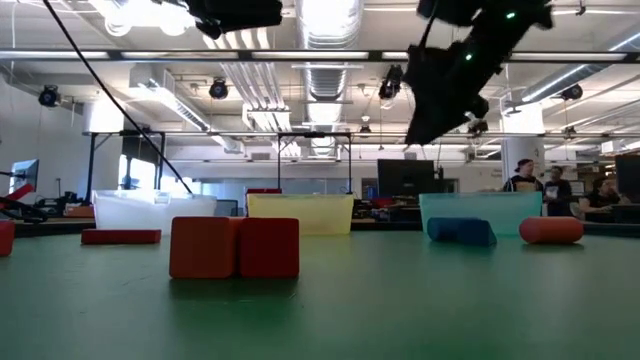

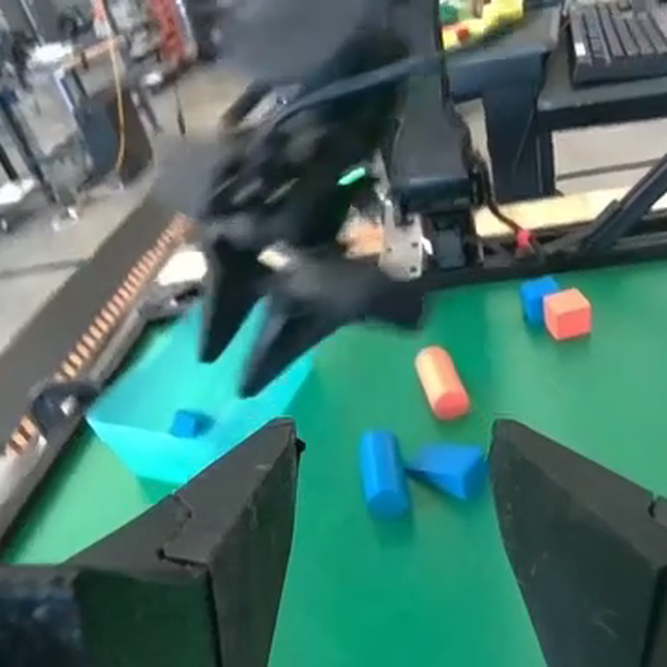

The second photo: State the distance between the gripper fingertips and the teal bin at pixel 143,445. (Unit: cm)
39.3 cm
